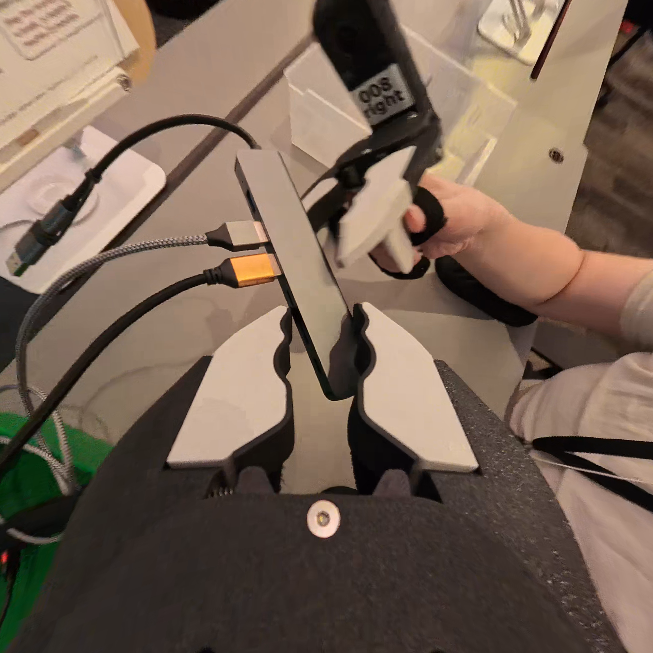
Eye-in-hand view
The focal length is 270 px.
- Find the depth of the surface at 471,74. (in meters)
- Depth: 0.410 meters.
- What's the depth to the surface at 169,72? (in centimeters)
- Roughly 43.9 centimeters.
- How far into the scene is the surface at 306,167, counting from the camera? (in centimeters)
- I'd say 44.0 centimeters.
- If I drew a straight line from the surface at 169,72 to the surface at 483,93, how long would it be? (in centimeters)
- It comes to 49.4 centimeters.
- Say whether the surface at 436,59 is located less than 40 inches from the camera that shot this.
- yes
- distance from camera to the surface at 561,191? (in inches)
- Maybe 20.8 inches.
